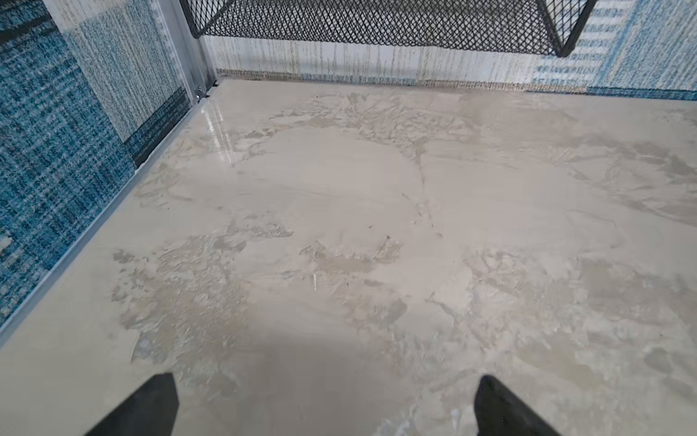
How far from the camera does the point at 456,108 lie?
1.162ft

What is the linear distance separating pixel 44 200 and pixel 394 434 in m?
0.334

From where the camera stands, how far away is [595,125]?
331mm

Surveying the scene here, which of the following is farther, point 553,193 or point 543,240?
point 553,193

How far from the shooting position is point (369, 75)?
40.5 centimetres

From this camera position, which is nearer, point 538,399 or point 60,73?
point 538,399

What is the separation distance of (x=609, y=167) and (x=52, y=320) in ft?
1.464

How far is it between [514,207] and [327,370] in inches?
7.37

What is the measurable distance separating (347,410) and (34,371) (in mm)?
186

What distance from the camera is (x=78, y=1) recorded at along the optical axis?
0.270 m

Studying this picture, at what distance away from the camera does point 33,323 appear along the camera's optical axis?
190 mm

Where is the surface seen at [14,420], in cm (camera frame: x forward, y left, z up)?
(15.6, 18.2, -10.4)

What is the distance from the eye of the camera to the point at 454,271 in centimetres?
22.1

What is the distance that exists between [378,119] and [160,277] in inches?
9.94

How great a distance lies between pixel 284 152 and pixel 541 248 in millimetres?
229

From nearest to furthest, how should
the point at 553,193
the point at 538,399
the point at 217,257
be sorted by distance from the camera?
the point at 538,399
the point at 217,257
the point at 553,193

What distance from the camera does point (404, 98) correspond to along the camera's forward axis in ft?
1.213

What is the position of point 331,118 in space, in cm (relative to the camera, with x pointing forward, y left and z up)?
(34.4, 2.1, 10.4)

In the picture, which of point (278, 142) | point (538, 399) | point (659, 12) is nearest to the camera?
point (538, 399)

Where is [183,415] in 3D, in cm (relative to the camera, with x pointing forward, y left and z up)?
(16.1, 8.9, -9.9)

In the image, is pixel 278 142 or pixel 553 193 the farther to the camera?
pixel 278 142

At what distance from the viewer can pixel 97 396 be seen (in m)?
0.165

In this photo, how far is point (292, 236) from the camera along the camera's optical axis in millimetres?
239
